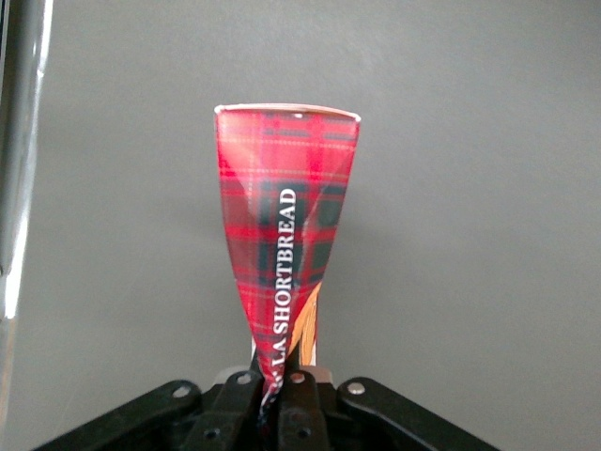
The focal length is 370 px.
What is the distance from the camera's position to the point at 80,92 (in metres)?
0.365

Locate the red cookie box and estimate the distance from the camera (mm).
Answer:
[286, 235], 106 mm

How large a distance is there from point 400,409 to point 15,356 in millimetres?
527

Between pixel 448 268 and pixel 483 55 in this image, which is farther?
pixel 448 268

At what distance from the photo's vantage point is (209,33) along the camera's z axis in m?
0.347

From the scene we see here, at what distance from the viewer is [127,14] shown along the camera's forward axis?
34.5cm

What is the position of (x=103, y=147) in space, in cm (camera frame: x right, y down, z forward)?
(-20.8, -8.6, 37.8)

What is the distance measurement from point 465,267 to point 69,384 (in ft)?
1.638

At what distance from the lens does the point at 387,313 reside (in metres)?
0.414

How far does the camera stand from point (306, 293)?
0.113 metres

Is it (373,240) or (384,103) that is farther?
(373,240)

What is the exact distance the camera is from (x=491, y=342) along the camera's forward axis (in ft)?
1.372

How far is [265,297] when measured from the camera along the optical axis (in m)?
0.109

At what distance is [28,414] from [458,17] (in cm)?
67.5

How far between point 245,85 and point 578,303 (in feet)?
1.410

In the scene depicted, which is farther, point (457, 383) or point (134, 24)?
point (457, 383)

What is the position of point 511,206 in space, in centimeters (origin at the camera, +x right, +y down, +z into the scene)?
(21.7, -2.5, 37.8)

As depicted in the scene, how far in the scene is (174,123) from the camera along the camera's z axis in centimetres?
36.9
